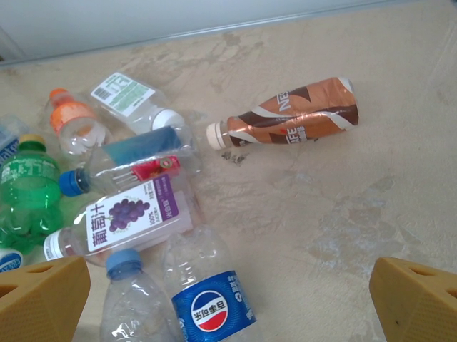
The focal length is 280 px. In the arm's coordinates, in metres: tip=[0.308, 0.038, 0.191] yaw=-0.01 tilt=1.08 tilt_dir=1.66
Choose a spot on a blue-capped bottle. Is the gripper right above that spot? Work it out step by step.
Blue-capped bottle: pixel (213, 309)
Going straight down, the gripper lands at: (268, 325)
Offset right in the image: about -0.035 m
Offset up in the image: about 0.006 m
Image right, in the arm's axes = (cos(yaw), sin(yaw)) = (cos(-0.01), sin(-0.01)) = (1.000, -0.010)
Image up, in the arm's axes = (-sin(yaw), cos(yaw)) = (0.010, 1.000)
Move = offset right * image right + offset up * image up = -0.035 * (1.000, -0.010) + 0.006 * (0.010, 1.000) = (-0.035, 0.006) m
New position = tip + move = (0.308, 0.038) + (-0.035, 0.006) = (0.273, 0.044) m
Length of the move = sqrt((-0.035)^2 + 0.006^2) = 0.036 m
Lined up (within 0.02 m)? 0.036 >= 0.02, so no
